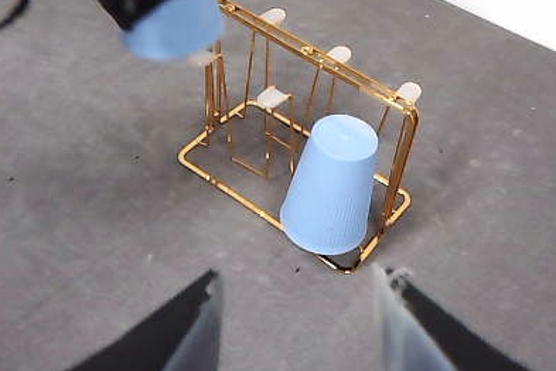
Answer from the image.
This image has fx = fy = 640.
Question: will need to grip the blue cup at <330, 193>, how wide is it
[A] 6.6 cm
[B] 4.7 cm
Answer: A

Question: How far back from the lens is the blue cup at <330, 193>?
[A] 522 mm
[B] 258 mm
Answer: A

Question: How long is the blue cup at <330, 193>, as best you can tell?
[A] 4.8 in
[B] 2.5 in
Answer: A

